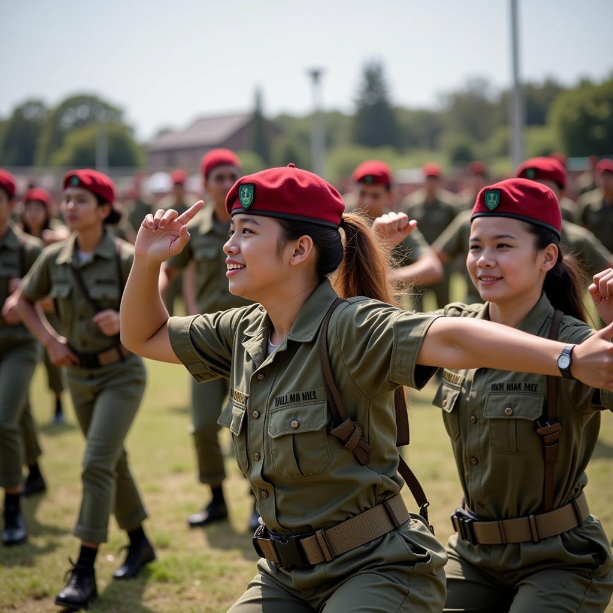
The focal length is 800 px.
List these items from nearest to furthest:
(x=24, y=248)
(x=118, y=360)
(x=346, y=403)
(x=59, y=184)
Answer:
(x=346, y=403) → (x=118, y=360) → (x=24, y=248) → (x=59, y=184)

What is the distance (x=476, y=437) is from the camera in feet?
10.9

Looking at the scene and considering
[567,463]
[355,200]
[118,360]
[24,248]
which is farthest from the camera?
[355,200]

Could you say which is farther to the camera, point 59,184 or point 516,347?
point 59,184

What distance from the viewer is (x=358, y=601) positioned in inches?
98.3

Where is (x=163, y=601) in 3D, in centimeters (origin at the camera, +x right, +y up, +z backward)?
(-86, -177, -480)

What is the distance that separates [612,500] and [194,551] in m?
3.18

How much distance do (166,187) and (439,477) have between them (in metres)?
38.2

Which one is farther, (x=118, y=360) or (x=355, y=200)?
(x=355, y=200)

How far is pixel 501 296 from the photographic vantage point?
3258 millimetres

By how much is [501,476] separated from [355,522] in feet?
2.80

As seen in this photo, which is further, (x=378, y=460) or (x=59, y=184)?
(x=59, y=184)

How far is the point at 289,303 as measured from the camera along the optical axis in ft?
9.47

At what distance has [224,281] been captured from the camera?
6473 mm

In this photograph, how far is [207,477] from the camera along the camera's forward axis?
6230 millimetres

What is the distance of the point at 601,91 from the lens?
23188mm

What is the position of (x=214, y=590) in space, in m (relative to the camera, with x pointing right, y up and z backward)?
(-0.56, -1.73, -4.86)

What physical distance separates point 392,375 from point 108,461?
9.51ft

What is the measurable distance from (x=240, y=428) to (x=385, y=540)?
634mm

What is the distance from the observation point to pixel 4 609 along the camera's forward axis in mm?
4660

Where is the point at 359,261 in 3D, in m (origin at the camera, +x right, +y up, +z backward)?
(0.20, 0.17, -3.01)

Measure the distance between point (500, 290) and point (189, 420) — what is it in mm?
6940

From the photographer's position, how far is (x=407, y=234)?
11.9 feet
